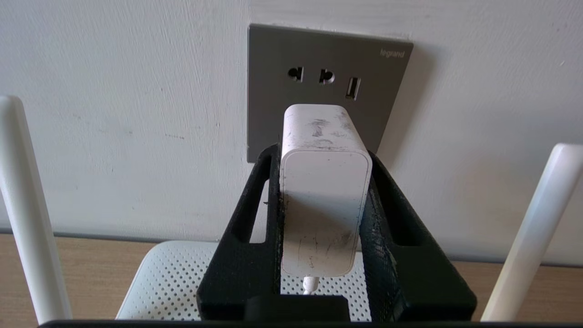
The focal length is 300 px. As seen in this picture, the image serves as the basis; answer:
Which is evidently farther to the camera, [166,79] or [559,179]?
[166,79]

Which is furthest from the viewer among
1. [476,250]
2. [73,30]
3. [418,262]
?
[476,250]

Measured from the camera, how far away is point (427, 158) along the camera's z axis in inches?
8.46

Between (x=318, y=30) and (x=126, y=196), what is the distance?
18.8 centimetres

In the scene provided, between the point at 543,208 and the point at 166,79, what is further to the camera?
the point at 166,79

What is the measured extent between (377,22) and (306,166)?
0.364ft

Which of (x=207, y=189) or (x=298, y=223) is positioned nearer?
(x=298, y=223)

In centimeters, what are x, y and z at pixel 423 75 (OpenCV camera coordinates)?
(7.9, -5.5, 17.7)

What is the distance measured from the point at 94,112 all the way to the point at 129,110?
23mm

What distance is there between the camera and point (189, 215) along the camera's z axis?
24.6 cm

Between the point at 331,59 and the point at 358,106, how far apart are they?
0.110ft

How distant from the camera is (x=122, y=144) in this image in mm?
204

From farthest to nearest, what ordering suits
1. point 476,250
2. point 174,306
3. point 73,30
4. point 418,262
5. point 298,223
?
point 476,250 → point 174,306 → point 73,30 → point 298,223 → point 418,262

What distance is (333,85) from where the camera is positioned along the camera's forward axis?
169 millimetres

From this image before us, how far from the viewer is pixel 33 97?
18.3 centimetres

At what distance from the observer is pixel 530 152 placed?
215 millimetres

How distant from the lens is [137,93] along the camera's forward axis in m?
0.183

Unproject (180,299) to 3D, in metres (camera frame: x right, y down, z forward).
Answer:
(-0.078, 0.093, 0.206)

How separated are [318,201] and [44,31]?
0.589 feet

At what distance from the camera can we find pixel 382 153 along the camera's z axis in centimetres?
20.8

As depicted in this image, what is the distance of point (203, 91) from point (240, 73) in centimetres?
2.7

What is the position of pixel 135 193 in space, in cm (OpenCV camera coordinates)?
(-12.2, 2.1, 23.0)

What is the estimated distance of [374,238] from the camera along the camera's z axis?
3.44 inches
